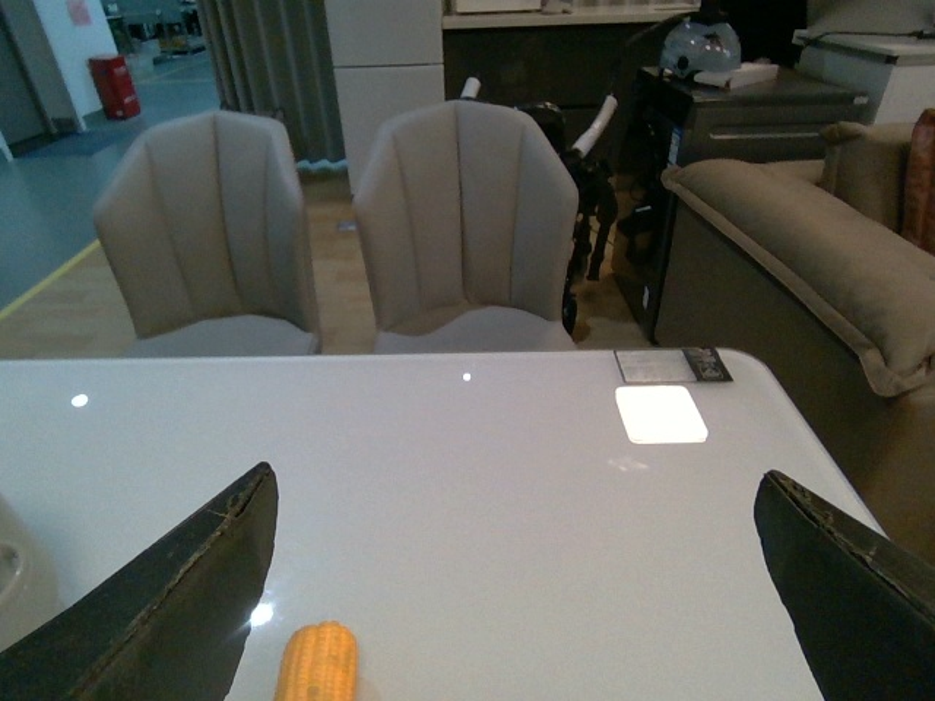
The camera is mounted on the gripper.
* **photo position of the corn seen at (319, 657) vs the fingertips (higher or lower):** lower
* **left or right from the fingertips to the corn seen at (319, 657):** left
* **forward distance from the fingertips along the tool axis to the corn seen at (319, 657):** 15.0 centimetres
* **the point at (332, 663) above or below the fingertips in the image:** below
